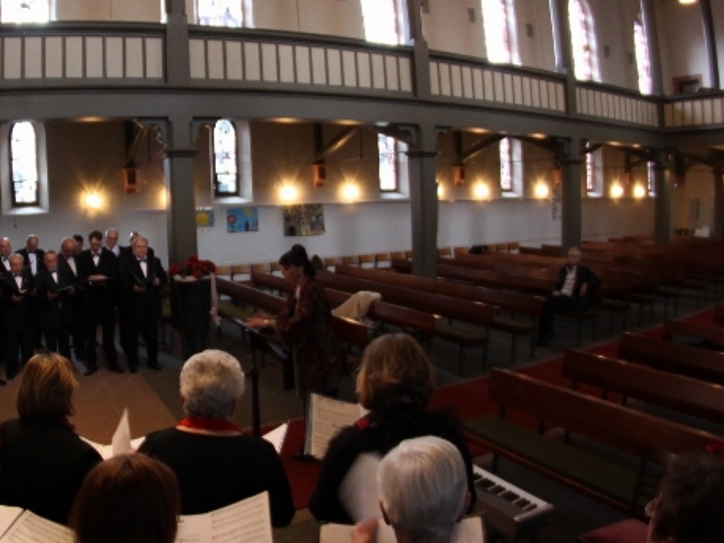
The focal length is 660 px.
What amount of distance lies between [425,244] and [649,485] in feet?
24.2

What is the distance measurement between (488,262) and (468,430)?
329 inches

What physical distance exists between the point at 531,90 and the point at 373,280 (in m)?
5.90

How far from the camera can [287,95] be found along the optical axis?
9212mm

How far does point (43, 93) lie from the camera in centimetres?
747

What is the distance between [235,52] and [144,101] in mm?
1550

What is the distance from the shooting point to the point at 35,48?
7.47 meters

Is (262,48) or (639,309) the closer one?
(262,48)

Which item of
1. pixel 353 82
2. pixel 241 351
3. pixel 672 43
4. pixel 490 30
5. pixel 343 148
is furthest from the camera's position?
pixel 672 43

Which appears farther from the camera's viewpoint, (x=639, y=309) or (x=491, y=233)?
(x=491, y=233)

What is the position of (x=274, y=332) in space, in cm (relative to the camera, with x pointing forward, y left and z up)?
(501, 69, -47)

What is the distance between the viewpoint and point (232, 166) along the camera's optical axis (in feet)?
39.6

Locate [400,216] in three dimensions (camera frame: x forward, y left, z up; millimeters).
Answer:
(14654, -690, 1204)

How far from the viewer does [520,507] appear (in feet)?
9.59

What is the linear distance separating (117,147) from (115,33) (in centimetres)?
295

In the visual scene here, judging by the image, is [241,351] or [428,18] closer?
[241,351]

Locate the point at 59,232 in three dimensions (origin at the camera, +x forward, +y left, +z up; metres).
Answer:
(10.02, 5.00, 0.65)

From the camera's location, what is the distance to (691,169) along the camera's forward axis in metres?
23.6

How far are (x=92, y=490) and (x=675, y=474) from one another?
1338mm

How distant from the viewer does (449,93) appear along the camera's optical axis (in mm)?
11457

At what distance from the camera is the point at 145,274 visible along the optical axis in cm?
677

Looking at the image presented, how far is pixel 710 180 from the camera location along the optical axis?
77.7 feet

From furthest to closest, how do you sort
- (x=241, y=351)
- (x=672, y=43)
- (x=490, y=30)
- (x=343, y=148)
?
(x=672, y=43)
(x=490, y=30)
(x=343, y=148)
(x=241, y=351)
